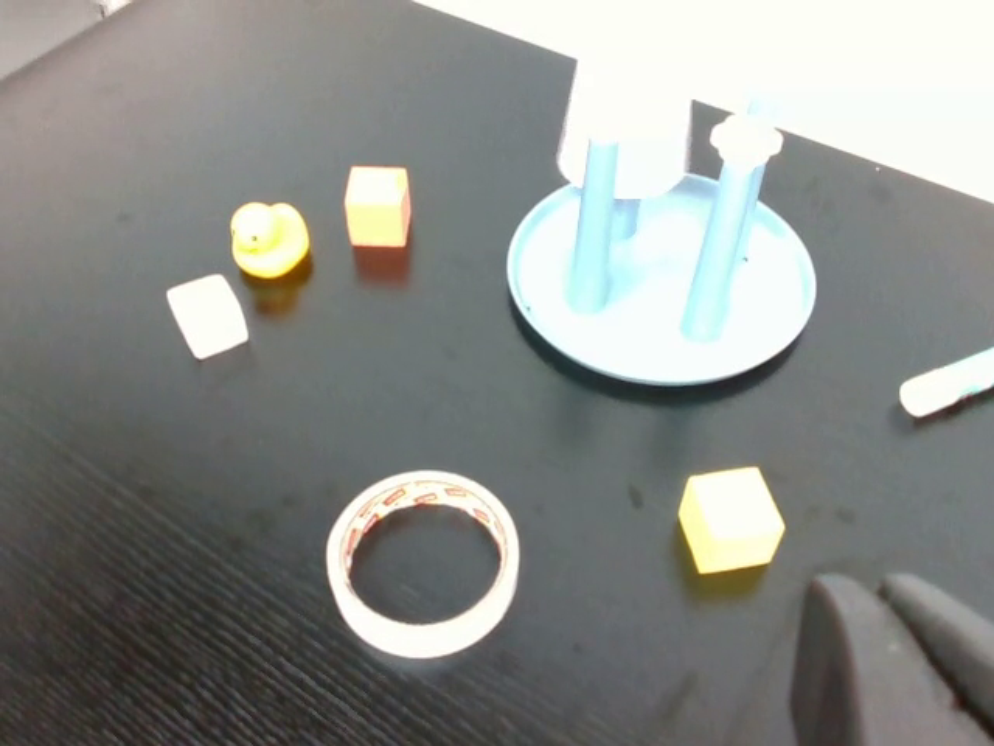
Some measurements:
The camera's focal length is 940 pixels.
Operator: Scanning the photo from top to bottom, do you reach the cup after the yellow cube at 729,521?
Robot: no
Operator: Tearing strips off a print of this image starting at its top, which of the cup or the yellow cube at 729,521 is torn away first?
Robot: the cup
